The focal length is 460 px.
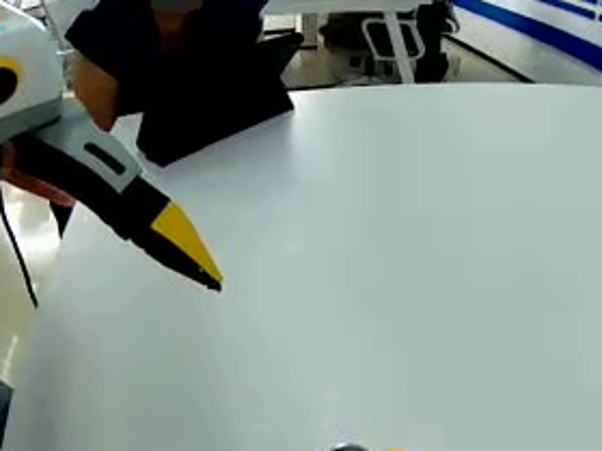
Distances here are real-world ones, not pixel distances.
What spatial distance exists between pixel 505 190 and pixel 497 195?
15mm

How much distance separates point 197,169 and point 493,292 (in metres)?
0.352

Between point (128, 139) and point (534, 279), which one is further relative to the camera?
point (128, 139)

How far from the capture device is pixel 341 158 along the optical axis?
523 millimetres

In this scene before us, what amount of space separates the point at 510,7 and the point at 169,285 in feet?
12.151

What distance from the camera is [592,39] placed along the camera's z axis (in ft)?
7.414

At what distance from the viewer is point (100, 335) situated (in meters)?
0.318

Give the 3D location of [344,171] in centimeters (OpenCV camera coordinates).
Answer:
(4.7, -6.0, 50.0)

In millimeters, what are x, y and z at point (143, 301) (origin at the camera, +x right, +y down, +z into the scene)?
(-127, 59, 348)

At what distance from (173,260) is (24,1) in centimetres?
453.1

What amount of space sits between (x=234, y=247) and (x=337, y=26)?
7.631ft

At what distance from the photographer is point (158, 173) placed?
523mm

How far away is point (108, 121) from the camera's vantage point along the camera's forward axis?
749 millimetres

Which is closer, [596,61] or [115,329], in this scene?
[115,329]

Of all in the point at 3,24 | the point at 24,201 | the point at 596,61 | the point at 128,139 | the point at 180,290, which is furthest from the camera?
the point at 596,61

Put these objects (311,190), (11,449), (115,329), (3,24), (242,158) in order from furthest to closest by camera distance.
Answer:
(242,158)
(311,190)
(115,329)
(11,449)
(3,24)

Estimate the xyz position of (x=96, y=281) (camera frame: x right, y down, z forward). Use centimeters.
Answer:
(-18.1, 4.7, 37.0)

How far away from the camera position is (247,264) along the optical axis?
1.241 ft

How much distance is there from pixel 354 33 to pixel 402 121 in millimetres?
1992

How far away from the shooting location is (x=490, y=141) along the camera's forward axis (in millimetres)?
557

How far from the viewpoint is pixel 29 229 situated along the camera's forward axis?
6.136 ft

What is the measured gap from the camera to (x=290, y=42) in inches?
22.79

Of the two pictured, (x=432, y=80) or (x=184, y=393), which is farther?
(x=432, y=80)
